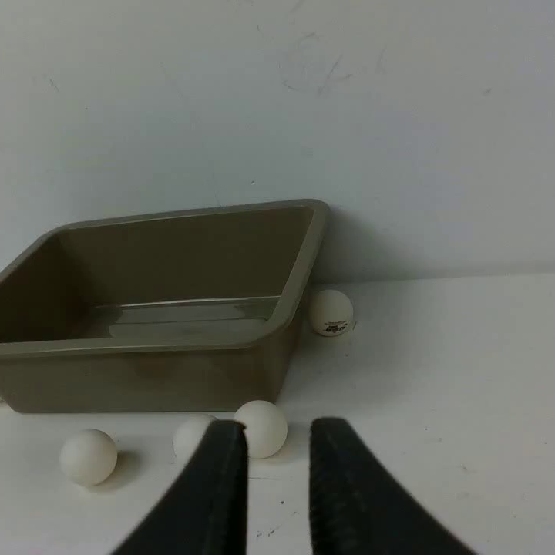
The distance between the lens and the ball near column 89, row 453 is 45.8 centimeters.
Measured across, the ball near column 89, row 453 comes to 3.6 centimeters.
